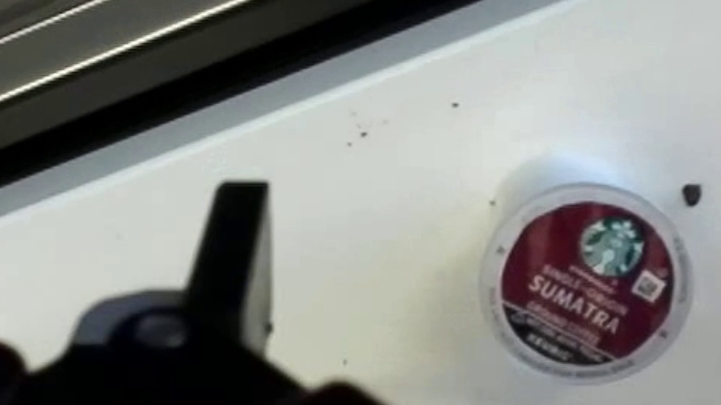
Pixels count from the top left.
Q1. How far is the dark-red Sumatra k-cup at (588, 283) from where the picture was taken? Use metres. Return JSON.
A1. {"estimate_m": 0.257}

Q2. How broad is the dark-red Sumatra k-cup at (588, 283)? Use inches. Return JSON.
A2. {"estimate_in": 1.9}

